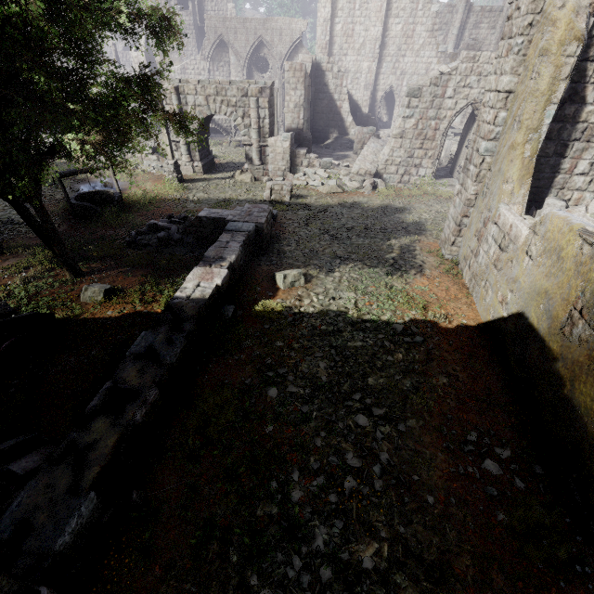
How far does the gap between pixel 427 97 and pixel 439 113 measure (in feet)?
3.38

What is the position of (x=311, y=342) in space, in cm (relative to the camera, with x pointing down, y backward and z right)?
(104, -672, 33)

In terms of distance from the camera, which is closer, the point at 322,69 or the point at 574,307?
the point at 574,307

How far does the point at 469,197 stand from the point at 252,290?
23.1 feet

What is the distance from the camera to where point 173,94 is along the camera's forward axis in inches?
656

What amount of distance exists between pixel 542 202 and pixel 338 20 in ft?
103

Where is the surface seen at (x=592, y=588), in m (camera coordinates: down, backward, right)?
(3.36, -3.42, 3.40)

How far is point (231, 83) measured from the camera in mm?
16406

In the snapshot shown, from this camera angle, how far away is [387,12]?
27.9 meters

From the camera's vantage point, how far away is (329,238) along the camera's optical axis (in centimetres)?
1143

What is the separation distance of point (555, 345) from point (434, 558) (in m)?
3.66

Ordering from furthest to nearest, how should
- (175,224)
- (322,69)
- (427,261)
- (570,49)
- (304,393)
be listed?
(322,69) → (175,224) → (427,261) → (570,49) → (304,393)

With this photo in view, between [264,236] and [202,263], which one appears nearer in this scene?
[202,263]

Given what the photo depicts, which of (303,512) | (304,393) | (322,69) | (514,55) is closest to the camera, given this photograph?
(303,512)

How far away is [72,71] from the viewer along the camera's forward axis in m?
7.03

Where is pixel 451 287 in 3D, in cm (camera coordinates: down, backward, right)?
(-28, -864, 450)

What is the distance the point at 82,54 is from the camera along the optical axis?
6703 millimetres

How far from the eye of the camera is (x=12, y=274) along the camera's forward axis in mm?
8828

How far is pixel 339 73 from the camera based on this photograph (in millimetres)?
23266

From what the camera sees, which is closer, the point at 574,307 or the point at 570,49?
the point at 574,307

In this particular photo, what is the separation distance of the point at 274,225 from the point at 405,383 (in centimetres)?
882

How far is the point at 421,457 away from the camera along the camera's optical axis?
4.63m

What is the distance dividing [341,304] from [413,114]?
44.3ft
